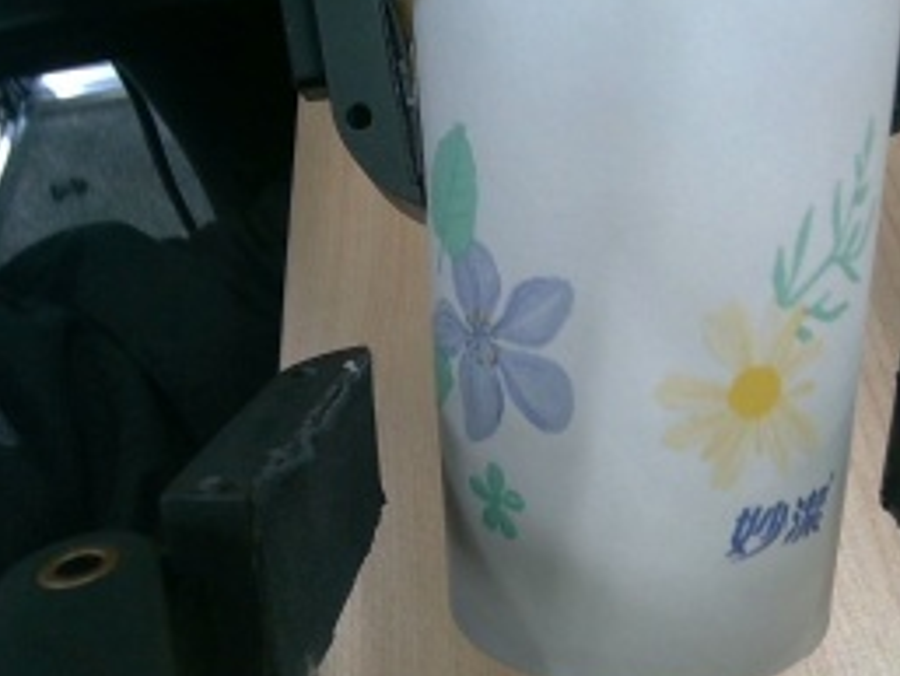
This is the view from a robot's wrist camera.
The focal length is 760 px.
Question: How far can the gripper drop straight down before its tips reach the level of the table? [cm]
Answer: 9.4 centimetres

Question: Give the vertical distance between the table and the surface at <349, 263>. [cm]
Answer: 0.0 centimetres

